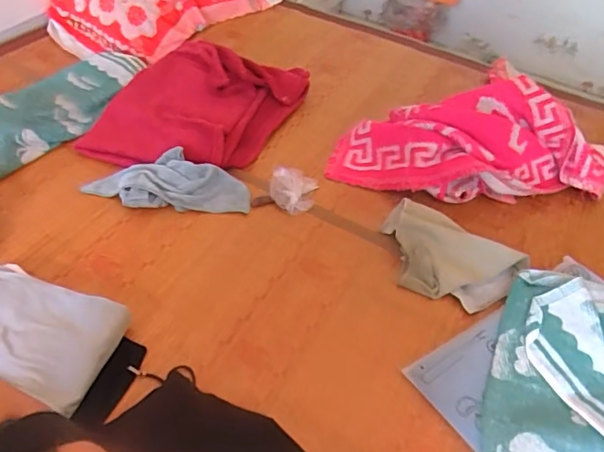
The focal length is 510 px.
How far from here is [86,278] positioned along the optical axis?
85.0cm

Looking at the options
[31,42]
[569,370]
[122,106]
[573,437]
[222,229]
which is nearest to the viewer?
[573,437]

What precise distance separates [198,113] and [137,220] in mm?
314

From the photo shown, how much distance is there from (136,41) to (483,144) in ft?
2.93

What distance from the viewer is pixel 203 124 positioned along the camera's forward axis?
3.475 feet

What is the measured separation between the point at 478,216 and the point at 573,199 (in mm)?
205

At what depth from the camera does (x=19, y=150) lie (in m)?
1.00

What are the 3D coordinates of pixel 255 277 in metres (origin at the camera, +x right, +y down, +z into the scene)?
(-0.080, 0.088, 0.874)

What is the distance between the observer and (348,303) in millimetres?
852

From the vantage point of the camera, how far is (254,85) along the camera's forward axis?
1.16 metres

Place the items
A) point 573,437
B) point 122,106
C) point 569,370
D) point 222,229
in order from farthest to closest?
point 122,106
point 222,229
point 569,370
point 573,437

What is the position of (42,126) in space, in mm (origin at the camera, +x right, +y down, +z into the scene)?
(-530, -204, 1038)

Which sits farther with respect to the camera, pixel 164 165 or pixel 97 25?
pixel 97 25

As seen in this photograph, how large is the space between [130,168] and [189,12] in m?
0.57

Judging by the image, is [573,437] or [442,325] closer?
[573,437]

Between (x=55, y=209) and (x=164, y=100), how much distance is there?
0.34 m

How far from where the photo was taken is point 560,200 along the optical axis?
1042 mm

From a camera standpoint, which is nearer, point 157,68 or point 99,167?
point 99,167

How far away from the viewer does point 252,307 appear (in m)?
0.84

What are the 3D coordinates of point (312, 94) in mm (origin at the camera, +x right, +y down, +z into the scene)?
(25, -312, 1218)

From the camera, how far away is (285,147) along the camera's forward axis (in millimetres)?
1113

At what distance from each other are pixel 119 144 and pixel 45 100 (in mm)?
206

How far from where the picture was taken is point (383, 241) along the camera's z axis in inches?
37.14
